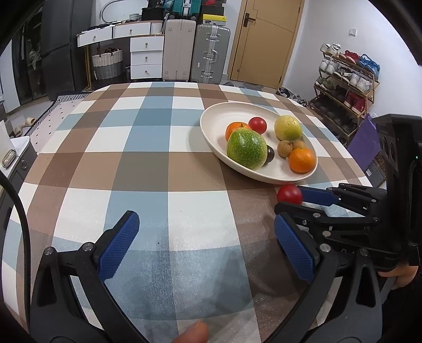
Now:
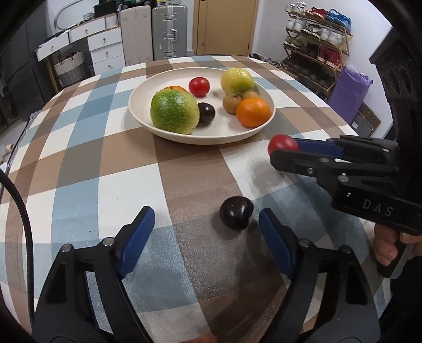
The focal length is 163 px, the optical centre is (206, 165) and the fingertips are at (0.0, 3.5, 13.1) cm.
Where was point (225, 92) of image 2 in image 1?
[276, 136]
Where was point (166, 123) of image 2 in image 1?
[245, 159]
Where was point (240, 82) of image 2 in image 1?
[293, 131]
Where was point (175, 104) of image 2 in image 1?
[255, 146]
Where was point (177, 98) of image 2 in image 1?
[255, 140]
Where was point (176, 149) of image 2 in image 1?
[241, 180]
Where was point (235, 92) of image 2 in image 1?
[287, 139]
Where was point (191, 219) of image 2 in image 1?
[254, 243]
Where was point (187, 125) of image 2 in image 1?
[259, 165]
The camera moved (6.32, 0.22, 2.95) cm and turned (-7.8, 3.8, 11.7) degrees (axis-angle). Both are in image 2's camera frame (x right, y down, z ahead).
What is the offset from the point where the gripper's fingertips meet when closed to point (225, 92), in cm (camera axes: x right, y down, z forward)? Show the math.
Same point in image 1: (276, 136)
Lens distortion: too large to triangulate
Depth ≈ 23.3 cm
Right of the camera ≈ 2.9 cm
Down from the camera ≈ -11.3 cm
From the fingertips = (right, down, depth) − fingertips = (2.9, -11.3, 23.3) − (0.0, 3.5, 13.1) = (2.9, -14.8, 10.2) cm
Between the fingers? no
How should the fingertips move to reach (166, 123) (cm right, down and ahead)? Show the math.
Same point in image 1: (245, 159)
Lens distortion: small
Corrected for the turn = (245, 159) rotated by (7.8, -3.8, -11.7) degrees = (230, 130)
Parallax in x = 230 − 166 = 64 px
Pixels from centre = 230 − 206 = 24 px
Depth = (focal length × move right − pixels from centre × move ahead) / parallax = (163 × 6.32 − 24 × 2.95) / 64 = (1030.16 − 70.8) / 64 = 959.36 / 64 = 15.0 cm
Right of the camera ≈ -3.8 cm
Down from the camera ≈ -4.1 cm
From the fingertips = (right, down, depth) − fingertips = (-3.8, -4.1, 15.0) − (0.0, 3.5, 13.1) = (-3.8, -7.6, 1.9) cm
Between the fingers? no
